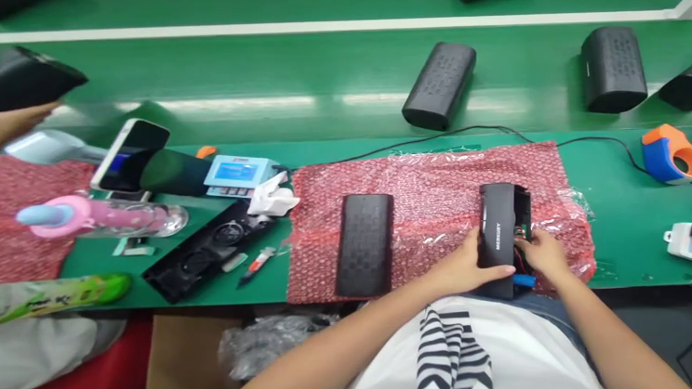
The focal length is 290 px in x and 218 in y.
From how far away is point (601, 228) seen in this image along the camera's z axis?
0.440 meters

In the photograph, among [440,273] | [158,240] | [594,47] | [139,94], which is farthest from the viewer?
[139,94]

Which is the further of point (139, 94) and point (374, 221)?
point (139, 94)

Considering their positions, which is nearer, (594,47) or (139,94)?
(594,47)

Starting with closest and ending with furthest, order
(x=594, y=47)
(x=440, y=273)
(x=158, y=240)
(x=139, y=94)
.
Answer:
(x=440, y=273) < (x=594, y=47) < (x=158, y=240) < (x=139, y=94)

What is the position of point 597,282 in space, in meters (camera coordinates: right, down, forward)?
(0.428, 0.215, 0.432)

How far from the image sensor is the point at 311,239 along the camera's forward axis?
2.031 ft

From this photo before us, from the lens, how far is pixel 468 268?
1.275ft

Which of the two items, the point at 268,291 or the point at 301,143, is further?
the point at 301,143

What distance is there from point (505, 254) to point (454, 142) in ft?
1.032

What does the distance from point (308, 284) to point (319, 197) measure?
208mm

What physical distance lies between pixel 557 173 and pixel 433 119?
0.935 ft

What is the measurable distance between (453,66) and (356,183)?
36.6 centimetres

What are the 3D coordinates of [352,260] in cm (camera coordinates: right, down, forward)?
(1.6, 14.9, 55.8)

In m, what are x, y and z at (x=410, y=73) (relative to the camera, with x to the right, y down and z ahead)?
(0.136, -0.371, 0.634)

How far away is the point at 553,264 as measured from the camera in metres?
0.378

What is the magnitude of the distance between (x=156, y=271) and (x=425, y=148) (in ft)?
1.868

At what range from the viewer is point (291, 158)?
28.75 inches

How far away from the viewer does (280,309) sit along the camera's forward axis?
3.342 ft

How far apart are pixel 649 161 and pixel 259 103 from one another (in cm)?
86.0

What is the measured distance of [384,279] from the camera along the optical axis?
0.551 meters

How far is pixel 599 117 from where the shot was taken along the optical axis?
485mm

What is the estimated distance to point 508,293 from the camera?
391mm
